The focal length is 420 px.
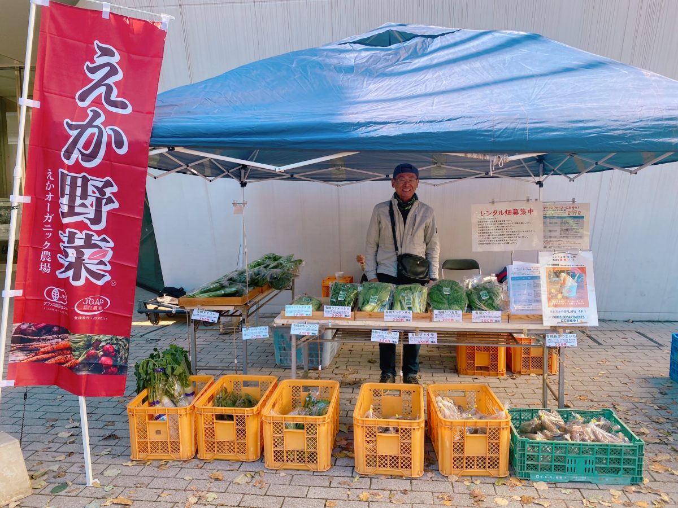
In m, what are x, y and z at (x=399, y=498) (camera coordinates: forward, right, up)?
(2.69, 0.39, -1.56)

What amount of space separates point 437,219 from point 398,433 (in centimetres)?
440

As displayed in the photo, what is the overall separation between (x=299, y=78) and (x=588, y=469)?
360 cm

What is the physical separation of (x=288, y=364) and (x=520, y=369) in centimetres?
267

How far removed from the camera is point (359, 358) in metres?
5.43

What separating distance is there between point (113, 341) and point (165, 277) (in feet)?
15.9

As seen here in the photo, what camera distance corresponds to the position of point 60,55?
268 cm

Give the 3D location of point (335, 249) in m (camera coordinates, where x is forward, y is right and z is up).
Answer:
(6.98, -0.05, 0.07)

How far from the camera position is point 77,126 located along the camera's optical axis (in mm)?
2723

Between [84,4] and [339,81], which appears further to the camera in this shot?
[84,4]

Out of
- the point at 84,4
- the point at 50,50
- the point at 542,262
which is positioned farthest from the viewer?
the point at 84,4

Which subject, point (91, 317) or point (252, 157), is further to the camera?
point (252, 157)

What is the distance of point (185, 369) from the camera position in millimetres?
3443

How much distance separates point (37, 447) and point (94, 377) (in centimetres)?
123

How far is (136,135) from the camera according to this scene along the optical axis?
2.83m

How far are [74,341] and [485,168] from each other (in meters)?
4.62

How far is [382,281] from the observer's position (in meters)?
4.45

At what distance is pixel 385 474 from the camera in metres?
2.93

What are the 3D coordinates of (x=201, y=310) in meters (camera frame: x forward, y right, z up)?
(4.10, -1.33, -0.54)

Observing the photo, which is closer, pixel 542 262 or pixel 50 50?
pixel 50 50

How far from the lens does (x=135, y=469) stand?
10.0 ft

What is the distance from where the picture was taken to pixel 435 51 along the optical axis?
3.86 meters

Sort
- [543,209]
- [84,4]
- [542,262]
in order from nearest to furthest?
[542,262] < [543,209] < [84,4]
